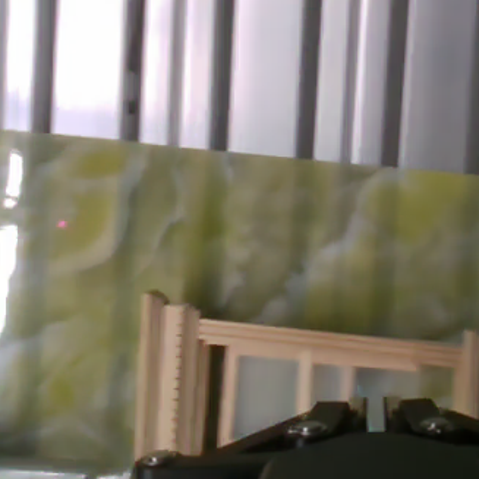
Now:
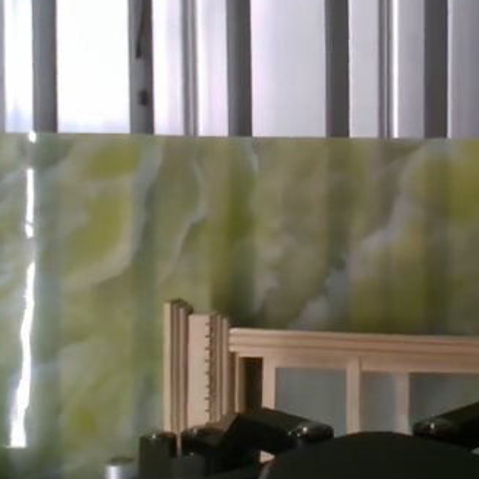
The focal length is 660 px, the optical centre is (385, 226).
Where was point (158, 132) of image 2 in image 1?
[144, 140]
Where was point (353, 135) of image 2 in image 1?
[318, 158]
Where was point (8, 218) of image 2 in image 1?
[1, 206]
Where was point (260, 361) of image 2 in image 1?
[224, 348]
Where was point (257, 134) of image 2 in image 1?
[232, 149]
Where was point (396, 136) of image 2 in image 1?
[355, 163]
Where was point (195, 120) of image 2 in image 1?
[177, 132]
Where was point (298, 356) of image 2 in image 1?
[259, 347]
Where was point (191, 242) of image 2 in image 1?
[168, 240]
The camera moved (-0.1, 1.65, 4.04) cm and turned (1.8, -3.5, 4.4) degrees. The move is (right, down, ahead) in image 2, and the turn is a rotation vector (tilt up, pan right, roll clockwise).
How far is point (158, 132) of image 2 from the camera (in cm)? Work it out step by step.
Match in image 1: (144, 140)
Lens distortion: small
With the camera's turn undone = (144, 140) rotated by (-1.8, 3.5, -4.4) degrees = (184, 179)
Parallax in y = 179 - 132 = 47 px
Pixels from centre = 179 - 226 = -47 px
Depth = (focal length * move down - pixels from centre * move ahead) / parallax = (660 * 1.65 - (-47) * 4.04) / 47 = (1089 - (-189.88)) / 47 = 1278.88 / 47 = 27.2 cm
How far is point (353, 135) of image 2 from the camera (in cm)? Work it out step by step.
Match in image 1: (318, 158)
Lens distortion: small
With the camera's turn undone = (318, 158) rotated by (-1.8, 3.5, -4.4) degrees = (354, 183)
Parallax in y = 183 - 135 = 48 px
Pixels from centre = 183 - 226 = -43 px
Depth = (focal length * move down - pixels from centre * move ahead) / parallax = (660 * 1.65 - (-43) * 4.04) / 48 = (1089 - (-173.72)) / 48 = 1262.72 / 48 = 26.3 cm
